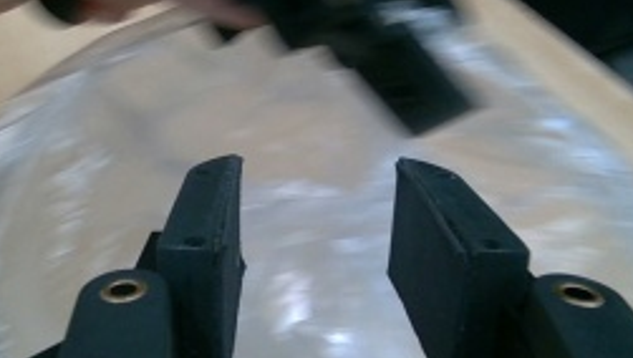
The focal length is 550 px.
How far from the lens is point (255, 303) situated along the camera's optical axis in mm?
287

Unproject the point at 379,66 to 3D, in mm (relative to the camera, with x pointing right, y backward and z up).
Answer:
(18, -158, 32)

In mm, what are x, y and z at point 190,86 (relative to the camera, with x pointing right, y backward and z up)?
(-89, -379, 65)

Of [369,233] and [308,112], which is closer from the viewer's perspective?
[369,233]

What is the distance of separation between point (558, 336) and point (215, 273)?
42 millimetres

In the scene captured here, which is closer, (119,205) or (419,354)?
(419,354)

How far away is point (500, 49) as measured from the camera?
1.578 ft

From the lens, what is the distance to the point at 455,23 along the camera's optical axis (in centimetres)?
20.9

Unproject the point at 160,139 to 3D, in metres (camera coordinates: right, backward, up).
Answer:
(-0.102, -0.348, 0.025)

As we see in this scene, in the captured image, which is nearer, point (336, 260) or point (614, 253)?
point (336, 260)

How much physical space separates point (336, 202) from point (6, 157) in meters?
0.201

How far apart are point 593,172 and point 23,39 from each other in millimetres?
423

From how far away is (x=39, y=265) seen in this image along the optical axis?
27.8 cm

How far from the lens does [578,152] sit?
1.343 ft

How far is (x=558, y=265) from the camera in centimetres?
33.9

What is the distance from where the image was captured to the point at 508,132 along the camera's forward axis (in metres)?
0.411

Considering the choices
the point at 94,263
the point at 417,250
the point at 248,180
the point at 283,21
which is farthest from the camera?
the point at 248,180

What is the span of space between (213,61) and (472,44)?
8.96 inches

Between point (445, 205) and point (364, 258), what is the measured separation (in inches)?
9.13

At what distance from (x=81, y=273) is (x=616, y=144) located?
1.246ft

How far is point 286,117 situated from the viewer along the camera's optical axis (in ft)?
1.255

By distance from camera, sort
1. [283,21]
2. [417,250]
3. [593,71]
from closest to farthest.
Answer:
[417,250] → [283,21] → [593,71]

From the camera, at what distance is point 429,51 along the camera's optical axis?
0.514ft
